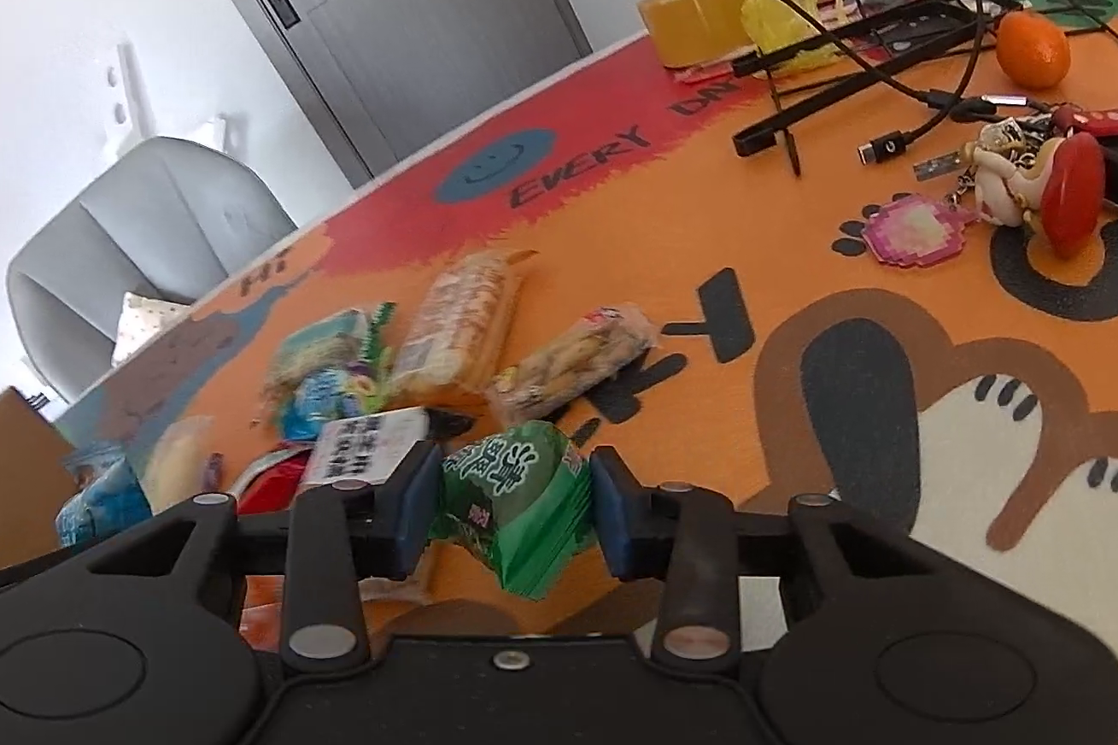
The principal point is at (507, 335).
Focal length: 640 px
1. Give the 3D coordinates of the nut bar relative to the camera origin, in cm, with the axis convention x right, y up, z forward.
[2.0, -2.1, 22.1]
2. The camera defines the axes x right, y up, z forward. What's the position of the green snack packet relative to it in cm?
[0.1, -3.9, 11.7]
